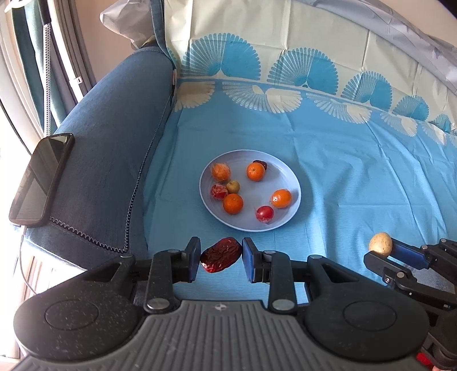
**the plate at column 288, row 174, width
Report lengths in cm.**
19.9 centimeters.

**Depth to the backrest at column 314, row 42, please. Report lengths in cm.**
54.1 centimeters.

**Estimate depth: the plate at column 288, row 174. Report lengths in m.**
0.433 meters.

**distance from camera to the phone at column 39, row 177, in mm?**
220 millimeters.

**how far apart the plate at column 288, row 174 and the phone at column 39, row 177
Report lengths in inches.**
17.9 inches.

